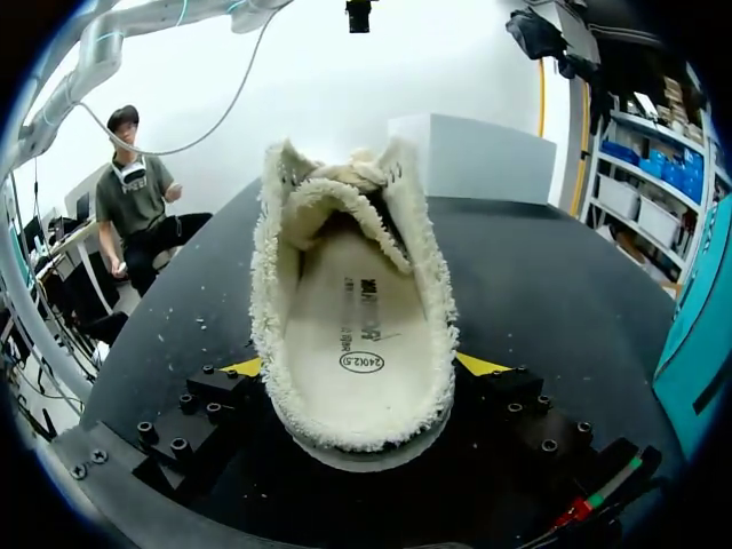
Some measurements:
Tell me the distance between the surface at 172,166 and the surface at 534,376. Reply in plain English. They're about 194.8cm apart.
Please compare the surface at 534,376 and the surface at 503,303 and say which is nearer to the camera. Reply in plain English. That's the surface at 534,376.
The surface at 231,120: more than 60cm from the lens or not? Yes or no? yes
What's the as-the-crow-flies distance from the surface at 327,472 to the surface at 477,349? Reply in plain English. It's about 10.4cm.
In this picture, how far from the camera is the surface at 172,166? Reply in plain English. 114.6cm.
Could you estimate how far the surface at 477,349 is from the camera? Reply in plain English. It's about 12.6cm away.
